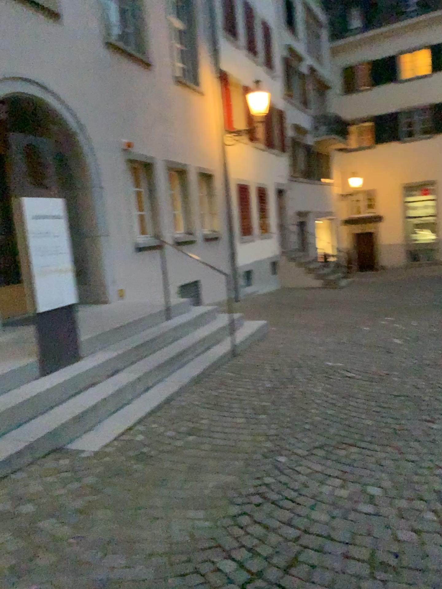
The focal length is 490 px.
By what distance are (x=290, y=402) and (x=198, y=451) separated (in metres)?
1.19

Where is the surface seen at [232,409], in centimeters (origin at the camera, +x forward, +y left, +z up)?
(413, -11, -102)

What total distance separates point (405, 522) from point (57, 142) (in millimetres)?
4001

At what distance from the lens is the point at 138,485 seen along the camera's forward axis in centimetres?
287

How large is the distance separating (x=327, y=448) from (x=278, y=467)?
0.44 m

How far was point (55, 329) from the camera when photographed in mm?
4227

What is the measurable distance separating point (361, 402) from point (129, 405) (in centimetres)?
198

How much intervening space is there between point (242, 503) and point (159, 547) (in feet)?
1.79

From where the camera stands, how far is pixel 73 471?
10.0 feet

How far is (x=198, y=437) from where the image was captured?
3574 millimetres

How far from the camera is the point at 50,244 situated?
13.9 feet

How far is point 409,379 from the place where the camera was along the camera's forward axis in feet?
15.5

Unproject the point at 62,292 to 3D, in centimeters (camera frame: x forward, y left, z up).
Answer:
(424, 137, -4)

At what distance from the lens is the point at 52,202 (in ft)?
14.1

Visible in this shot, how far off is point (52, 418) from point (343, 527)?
2.17 meters

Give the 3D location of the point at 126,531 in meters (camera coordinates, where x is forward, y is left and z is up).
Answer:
(2.40, 0.46, -1.19)

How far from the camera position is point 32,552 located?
7.29 feet

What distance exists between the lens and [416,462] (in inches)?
122
